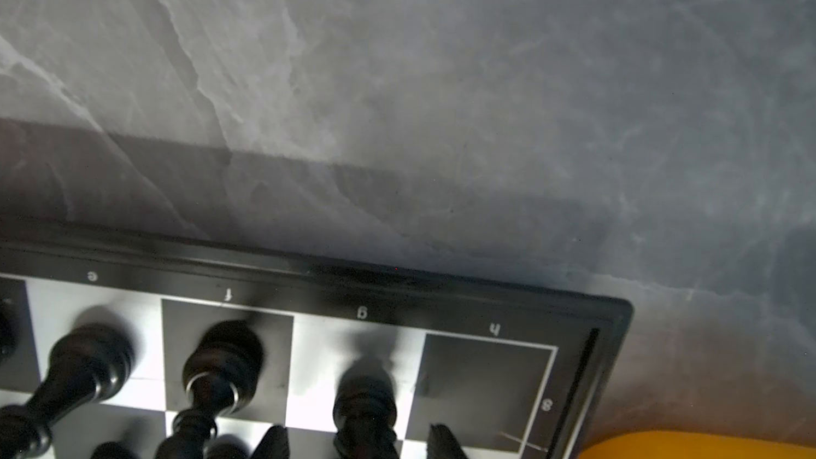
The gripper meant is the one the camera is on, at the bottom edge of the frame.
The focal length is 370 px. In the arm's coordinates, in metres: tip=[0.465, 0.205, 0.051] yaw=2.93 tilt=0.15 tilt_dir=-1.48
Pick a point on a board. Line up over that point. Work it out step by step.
Board: at (411, 289)
Going straight down, the gripper lands at: (352, 444)
Offset right in the image ≈ 0.015 m
Offset up in the image ≈ 0.035 m
Image right, in the arm's axes = (cos(yaw), sin(yaw)) = (cos(2.93), sin(2.93)) = (-0.978, 0.210)
Image up, in the arm's axes = (-sin(yaw), cos(yaw)) = (-0.210, -0.978)
Move = offset right · image right + offset up · image up = 0.015 · (-0.978, 0.210) + 0.035 · (-0.210, -0.978) = (-0.022, -0.031) m
Goal = tip + move = (0.465, 0.205) + (-0.022, -0.031) = (0.443, 0.174) m
Length of the move = √((-0.022)² + (-0.031)²) = 0.038 m
Lined up already (within 0.02 m)? 0.038 ≥ 0.02, so no
